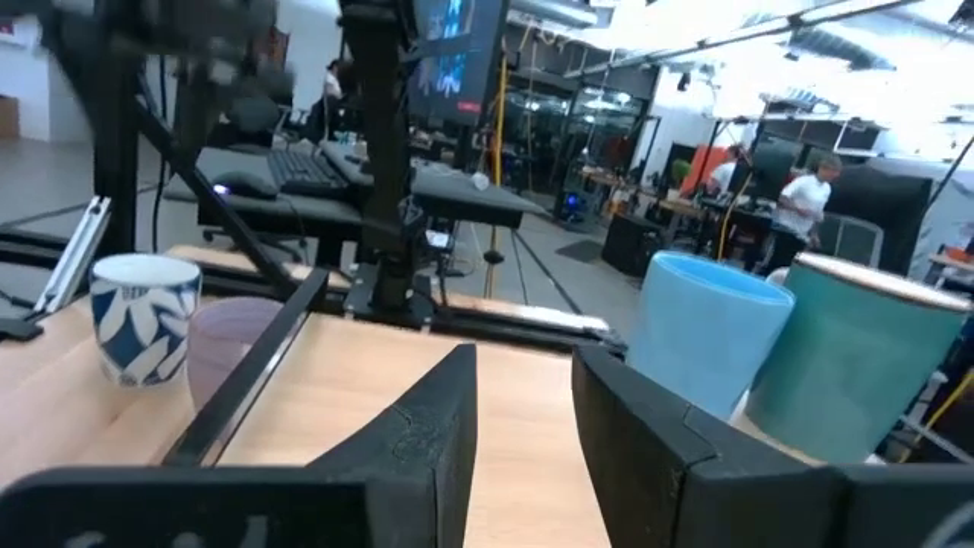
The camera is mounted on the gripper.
> When the green mug at pixel (x=874, y=324) is moved over to the blue mug at pixel (x=143, y=289), does it end up farther from the camera or closer to it?
[a] farther
[b] closer
[a]
> Is the blue mug at pixel (x=143, y=289) positioned on the right or on the left of the green mug at pixel (x=874, y=324), as seen in the image?
[a] right
[b] left
[b]
